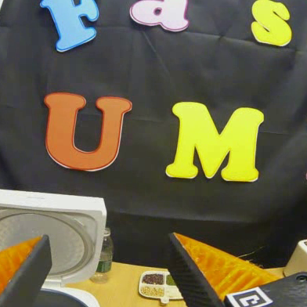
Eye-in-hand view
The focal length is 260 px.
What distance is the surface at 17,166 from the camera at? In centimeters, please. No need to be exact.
roughly 83 centimetres
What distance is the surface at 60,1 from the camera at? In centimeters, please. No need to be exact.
roughly 75 centimetres
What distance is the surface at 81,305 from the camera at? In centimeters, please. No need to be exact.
roughly 36 centimetres
